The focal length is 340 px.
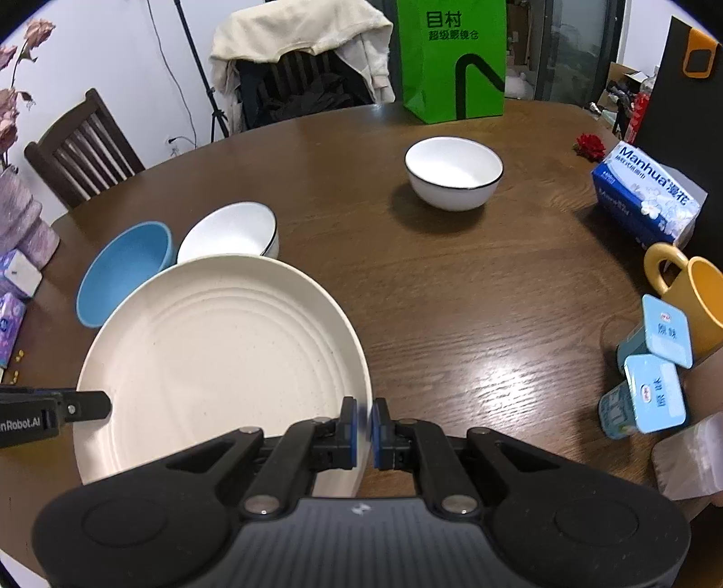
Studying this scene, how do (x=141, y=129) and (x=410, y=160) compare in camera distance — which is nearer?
(x=410, y=160)

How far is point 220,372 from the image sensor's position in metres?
0.181

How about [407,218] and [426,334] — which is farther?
[407,218]

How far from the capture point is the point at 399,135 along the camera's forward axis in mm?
491

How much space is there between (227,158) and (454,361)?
1.733 feet

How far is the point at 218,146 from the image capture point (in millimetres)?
560

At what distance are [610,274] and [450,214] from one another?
212 millimetres

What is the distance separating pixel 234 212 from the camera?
0.348 metres

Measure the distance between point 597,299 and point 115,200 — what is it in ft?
2.805

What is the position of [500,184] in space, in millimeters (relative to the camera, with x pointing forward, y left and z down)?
(406, -189, -197)

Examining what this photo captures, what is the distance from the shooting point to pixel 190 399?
17.7 cm

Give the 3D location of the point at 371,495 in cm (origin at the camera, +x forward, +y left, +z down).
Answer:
(24.2, -0.7, 13.2)

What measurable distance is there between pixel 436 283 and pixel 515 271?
0.092 meters

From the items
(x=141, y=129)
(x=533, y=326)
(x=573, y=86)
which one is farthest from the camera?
(x=573, y=86)

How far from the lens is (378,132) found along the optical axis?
0.503 m

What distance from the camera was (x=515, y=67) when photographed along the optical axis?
7.883ft

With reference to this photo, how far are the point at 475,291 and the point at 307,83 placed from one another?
1.219m

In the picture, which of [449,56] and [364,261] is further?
[449,56]

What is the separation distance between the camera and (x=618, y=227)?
0.354 meters

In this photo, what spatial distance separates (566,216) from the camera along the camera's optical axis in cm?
36.9

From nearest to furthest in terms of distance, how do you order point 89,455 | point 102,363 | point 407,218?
point 89,455 < point 102,363 < point 407,218

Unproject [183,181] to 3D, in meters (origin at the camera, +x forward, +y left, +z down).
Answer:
(0.510, 0.328, -0.266)

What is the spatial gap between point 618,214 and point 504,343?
10.27 inches
